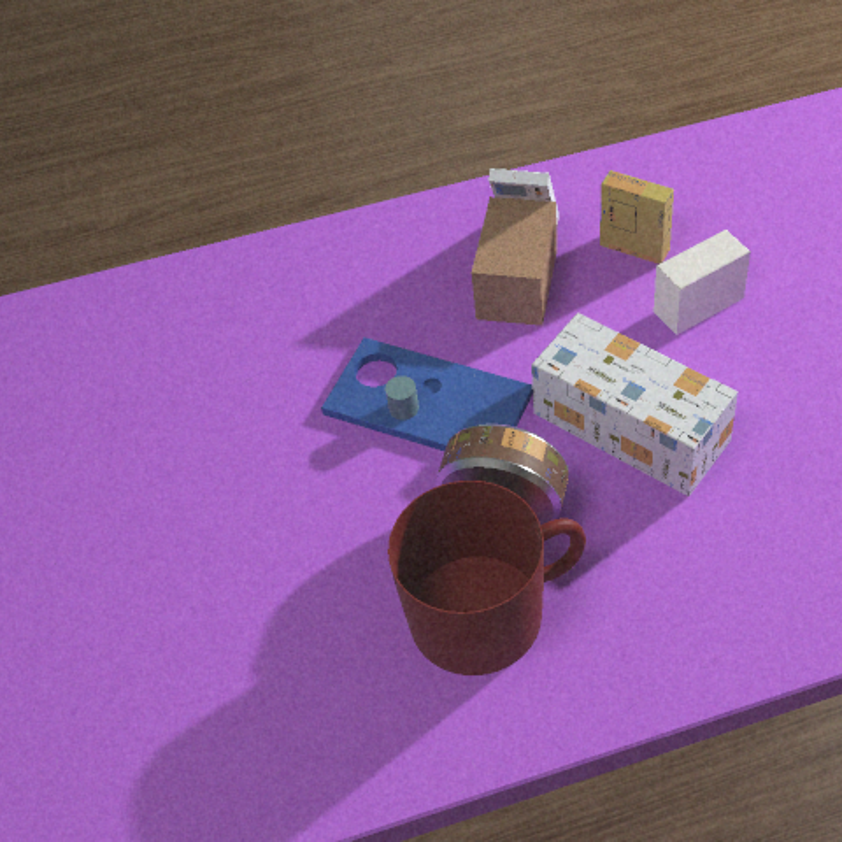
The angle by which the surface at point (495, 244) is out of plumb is 90 deg.
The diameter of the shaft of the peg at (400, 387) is 2.2 cm.
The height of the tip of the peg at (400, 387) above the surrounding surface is 2.4 cm.
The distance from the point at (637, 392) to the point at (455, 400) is 14.4 cm.
